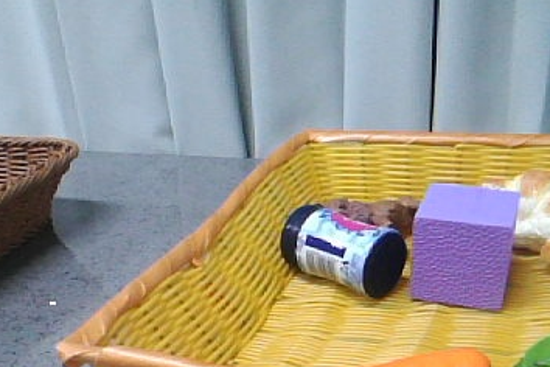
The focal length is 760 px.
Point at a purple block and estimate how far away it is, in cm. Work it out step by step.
Position in the image: (462, 224)
Opposite edges: (454, 303), (469, 186)
Size in pixels = √((469 - 454)² + (303 - 186)²) = 118 px
Real size ≈ 8.0 cm
Distance from the camera = focal length × real size / size in pixels = 760 × 8.0 / 118 = 51.5 cm
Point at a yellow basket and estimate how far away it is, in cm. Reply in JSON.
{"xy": [204, 338], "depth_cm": 44.1}
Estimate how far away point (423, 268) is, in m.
0.49
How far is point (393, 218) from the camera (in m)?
0.56
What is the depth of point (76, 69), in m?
0.84
